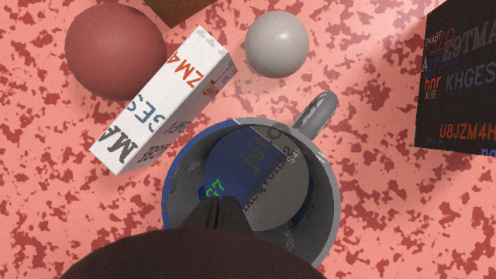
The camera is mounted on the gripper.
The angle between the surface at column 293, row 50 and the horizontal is 36 degrees.
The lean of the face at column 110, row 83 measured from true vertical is 41 degrees.
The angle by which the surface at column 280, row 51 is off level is 24 degrees.
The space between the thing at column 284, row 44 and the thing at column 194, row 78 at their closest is 0.8 cm.
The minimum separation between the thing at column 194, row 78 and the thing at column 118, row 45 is 0.7 cm.
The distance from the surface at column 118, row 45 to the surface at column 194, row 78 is 4.5 cm.
